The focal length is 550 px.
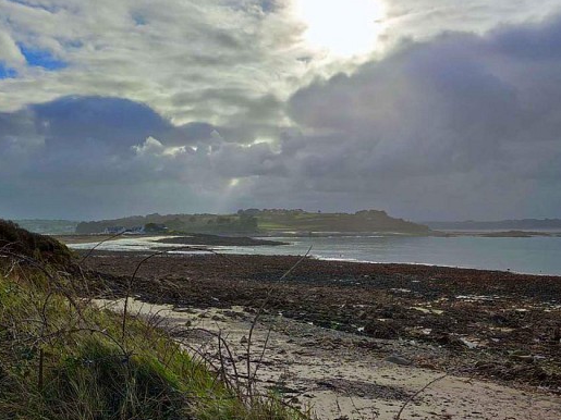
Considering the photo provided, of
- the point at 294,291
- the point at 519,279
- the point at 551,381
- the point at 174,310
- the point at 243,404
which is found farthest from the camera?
the point at 519,279

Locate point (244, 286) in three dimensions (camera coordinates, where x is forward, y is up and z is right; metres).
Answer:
(22.12, -3.10, -1.43)

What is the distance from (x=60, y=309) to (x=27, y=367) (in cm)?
136

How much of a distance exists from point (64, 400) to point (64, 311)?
1.72 meters

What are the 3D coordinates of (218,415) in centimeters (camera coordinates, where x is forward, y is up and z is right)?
(412, -154, -46)

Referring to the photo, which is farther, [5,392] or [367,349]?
[367,349]

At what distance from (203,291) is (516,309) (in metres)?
10.4

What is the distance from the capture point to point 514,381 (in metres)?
8.15

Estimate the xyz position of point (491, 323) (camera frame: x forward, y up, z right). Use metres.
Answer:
(14.40, -3.06, 5.67)

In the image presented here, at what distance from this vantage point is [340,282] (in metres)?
26.6

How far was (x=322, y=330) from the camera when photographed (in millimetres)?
12373

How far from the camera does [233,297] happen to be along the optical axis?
17488 millimetres

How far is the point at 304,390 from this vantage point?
6.79 m

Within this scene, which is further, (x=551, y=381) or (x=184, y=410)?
(x=551, y=381)

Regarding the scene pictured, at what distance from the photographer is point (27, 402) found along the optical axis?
189 inches

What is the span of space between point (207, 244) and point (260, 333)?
63.2 metres

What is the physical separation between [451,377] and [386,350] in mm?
2086

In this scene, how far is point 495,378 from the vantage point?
8.27 m

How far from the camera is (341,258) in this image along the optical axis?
1853 inches

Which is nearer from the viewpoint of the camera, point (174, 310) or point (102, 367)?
point (102, 367)

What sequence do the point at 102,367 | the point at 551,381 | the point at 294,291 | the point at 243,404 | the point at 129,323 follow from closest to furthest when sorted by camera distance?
the point at 243,404 < the point at 102,367 < the point at 129,323 < the point at 551,381 < the point at 294,291

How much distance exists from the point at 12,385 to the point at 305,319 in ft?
31.6

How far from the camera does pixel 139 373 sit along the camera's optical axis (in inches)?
192
